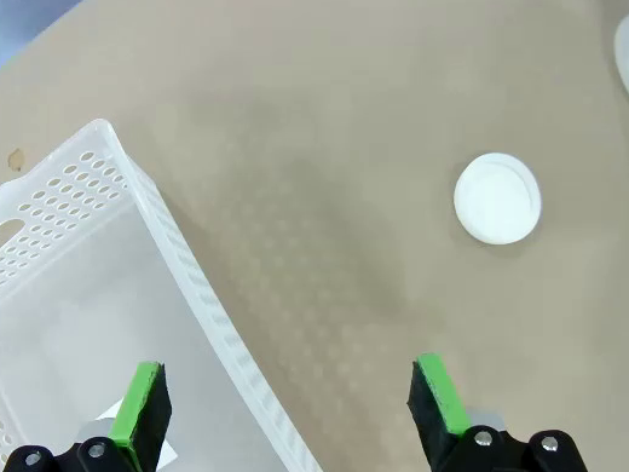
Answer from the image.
<question>please estimate depth for the surface at (306, 234)
In centimeters, please. Leave out the unit.</question>
<answer>25.6</answer>
<question>The surface at (345, 383) — depth, in centimeters? Leave out the unit.</question>
<answer>24.2</answer>
<question>what depth is the surface at (523, 223) at
In centimeters, please. Leave out the unit.</question>
<answer>24.2</answer>
<question>Length of the straight line joining the surface at (523, 223) and the surface at (345, 383), in centimeters? Leave out the unit.</question>
<answer>14.1</answer>
<question>For the log: distance between the surface at (430, 24) and the surface at (396, 111), in centimeters? Leave out the unit.</question>
<answer>7.5</answer>
